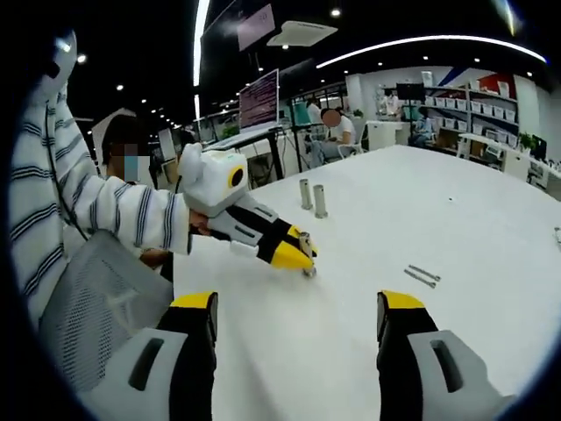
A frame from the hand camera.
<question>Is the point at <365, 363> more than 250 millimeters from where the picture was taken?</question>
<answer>No</answer>
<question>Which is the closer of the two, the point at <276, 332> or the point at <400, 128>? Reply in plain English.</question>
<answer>Looking at the point at <276, 332> and the point at <400, 128>, what sits nearer the lens is the point at <276, 332>.</answer>
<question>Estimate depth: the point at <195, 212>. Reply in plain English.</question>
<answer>The range from the camera to the point at <195, 212> is 213 millimeters.</answer>
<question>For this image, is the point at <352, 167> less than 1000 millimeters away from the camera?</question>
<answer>Yes</answer>
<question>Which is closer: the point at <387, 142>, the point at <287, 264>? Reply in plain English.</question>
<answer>Comparing how far the point at <387, 142> and the point at <287, 264> are from the camera, the nearer is the point at <287, 264>.</answer>
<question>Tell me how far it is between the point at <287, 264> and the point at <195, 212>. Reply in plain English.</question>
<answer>The estimated distance from the point at <195, 212> to the point at <287, 264> is 131 millimeters.</answer>
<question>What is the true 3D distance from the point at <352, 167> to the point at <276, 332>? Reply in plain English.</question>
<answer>The actual distance between the point at <352, 167> and the point at <276, 332> is close to 580 millimeters.</answer>
